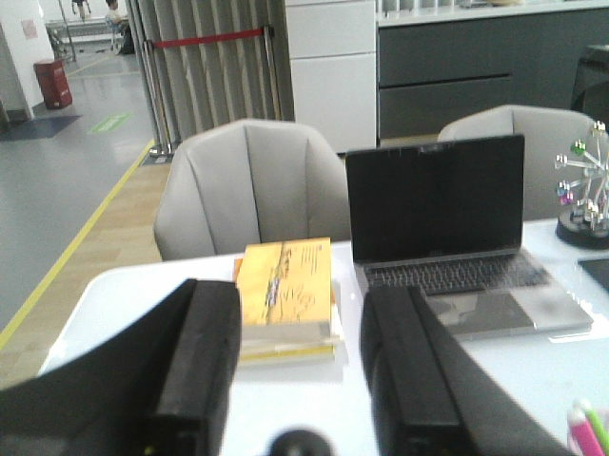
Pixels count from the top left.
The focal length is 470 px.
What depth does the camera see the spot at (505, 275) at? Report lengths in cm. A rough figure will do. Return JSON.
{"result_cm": 76}
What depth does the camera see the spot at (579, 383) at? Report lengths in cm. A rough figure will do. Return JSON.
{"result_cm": 57}
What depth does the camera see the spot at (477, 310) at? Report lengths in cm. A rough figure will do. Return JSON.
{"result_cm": 69}
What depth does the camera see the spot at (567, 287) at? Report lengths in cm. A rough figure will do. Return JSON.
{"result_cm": 73}
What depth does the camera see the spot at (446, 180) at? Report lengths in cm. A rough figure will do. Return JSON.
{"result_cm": 79}
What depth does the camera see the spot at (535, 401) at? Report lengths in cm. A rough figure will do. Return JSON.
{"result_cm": 55}
